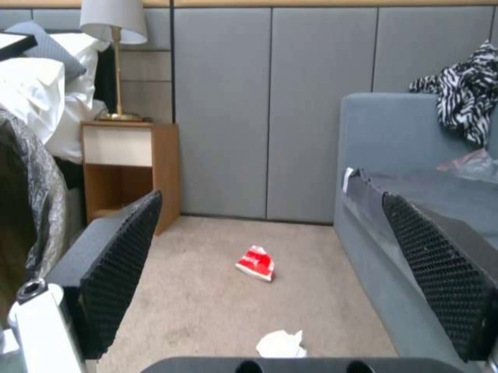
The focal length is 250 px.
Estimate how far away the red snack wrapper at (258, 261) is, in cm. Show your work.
Actual span ≈ 13.1 cm
Endpoints: (244, 255), (273, 269)
Apparent span = √((273 - 244)² + (269 - 255)²) = 32 px
Distance from the camera = focal length × actual span / apparent span = 250 × 13.1 / 32 = 102.3 cm
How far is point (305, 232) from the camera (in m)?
1.414
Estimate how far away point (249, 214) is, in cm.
158.1
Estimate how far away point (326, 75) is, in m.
1.371
